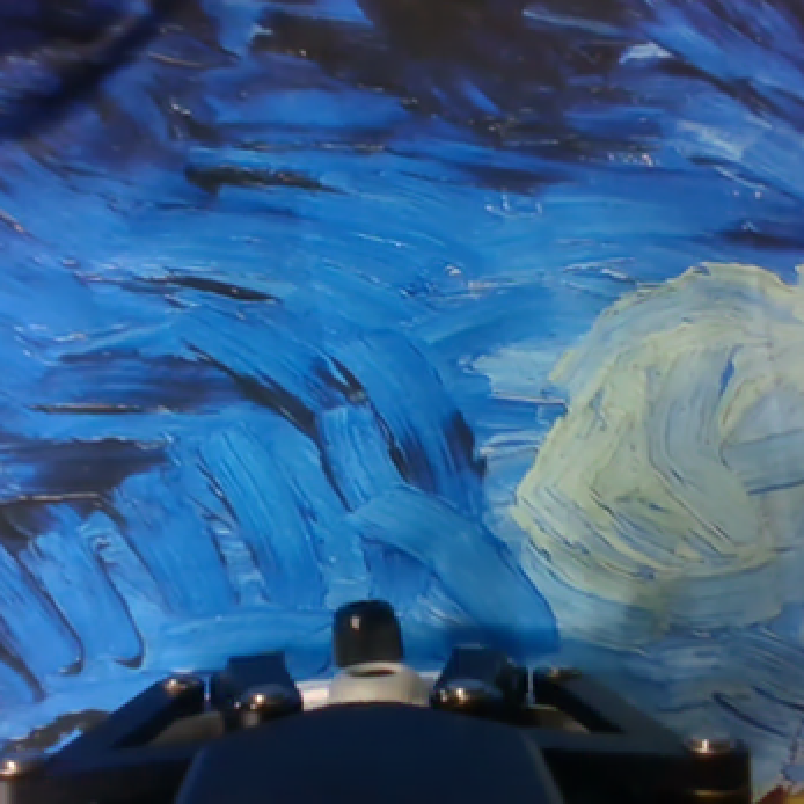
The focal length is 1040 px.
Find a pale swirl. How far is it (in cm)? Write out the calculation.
Pixel: (775, 471)
Opposite edges: (761, 625), (799, 268)
Apparent span = √((799 − 761)² + (625 − 268)²) = 359 px
Real span ≈ 14.8 cm
Depth = focal length × real span / apparent span = 1040 × 14.8 / 359 = 42.9 cm
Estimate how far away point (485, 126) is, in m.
0.44
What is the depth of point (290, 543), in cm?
42.3
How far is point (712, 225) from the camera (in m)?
0.44
